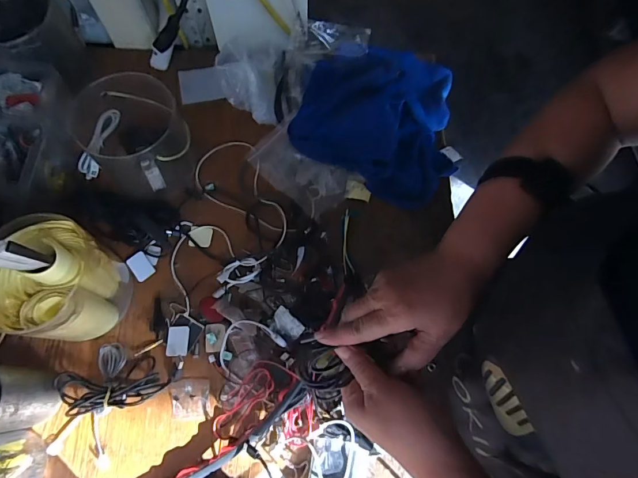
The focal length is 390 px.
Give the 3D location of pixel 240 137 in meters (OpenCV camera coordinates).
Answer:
(-0.124, -0.160, 0.619)

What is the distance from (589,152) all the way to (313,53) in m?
0.430

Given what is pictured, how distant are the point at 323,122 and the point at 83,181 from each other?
353 millimetres

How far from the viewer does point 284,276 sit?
0.537 meters

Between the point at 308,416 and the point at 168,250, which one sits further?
the point at 168,250

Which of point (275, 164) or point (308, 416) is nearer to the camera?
point (308, 416)

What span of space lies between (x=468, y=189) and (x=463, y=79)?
56.0 cm

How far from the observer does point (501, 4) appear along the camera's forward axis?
5.379 feet

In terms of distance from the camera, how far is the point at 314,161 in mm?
576

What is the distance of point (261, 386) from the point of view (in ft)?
1.519

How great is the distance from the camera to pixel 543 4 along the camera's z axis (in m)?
1.577

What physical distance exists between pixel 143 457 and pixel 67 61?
54.1 cm

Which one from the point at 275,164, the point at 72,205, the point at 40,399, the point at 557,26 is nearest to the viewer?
the point at 40,399

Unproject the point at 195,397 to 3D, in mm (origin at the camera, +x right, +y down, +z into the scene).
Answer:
(-152, 194, 481)

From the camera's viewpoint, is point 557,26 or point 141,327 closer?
point 141,327

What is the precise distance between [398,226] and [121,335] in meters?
0.402

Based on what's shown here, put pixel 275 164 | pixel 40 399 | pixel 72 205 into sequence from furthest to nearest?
pixel 275 164, pixel 72 205, pixel 40 399

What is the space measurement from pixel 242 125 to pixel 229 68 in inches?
3.76

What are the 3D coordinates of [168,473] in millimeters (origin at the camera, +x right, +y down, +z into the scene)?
(-174, 271, 455)

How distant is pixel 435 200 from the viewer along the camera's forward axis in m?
0.576

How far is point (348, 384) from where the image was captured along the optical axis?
1.097 ft

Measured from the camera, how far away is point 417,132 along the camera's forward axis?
1.875 feet

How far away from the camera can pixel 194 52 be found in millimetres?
651
